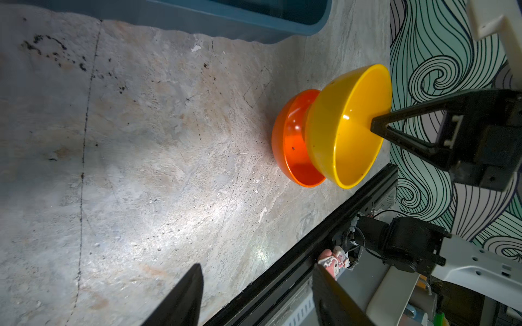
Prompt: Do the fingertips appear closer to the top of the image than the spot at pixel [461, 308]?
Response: yes

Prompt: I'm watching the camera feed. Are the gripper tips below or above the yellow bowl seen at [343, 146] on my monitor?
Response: below

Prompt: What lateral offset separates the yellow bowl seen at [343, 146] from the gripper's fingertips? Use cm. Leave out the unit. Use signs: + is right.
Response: +11.1

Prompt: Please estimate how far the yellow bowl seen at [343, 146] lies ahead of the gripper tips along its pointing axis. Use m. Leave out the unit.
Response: 0.153

